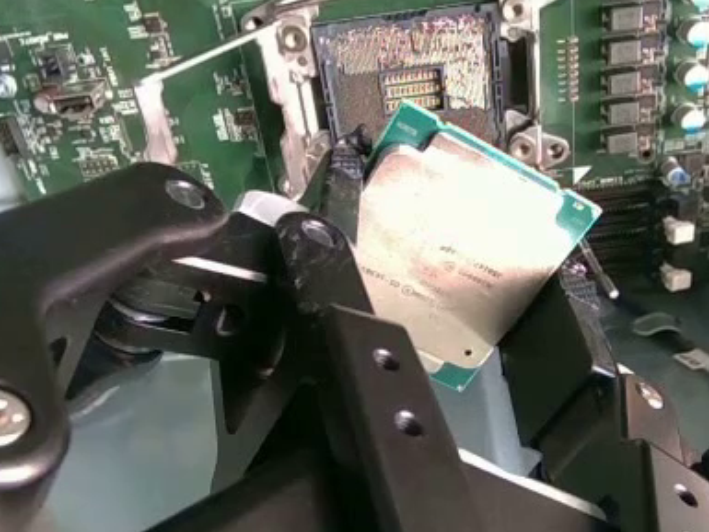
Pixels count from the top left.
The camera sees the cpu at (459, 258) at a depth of 14cm.
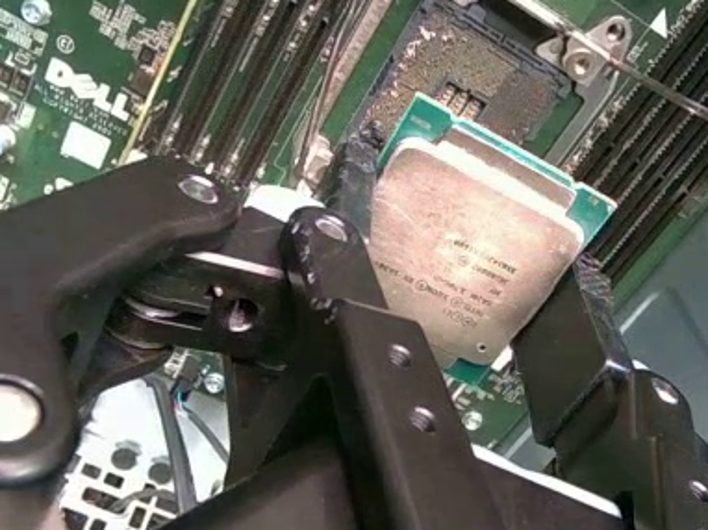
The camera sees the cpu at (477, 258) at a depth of 14cm.
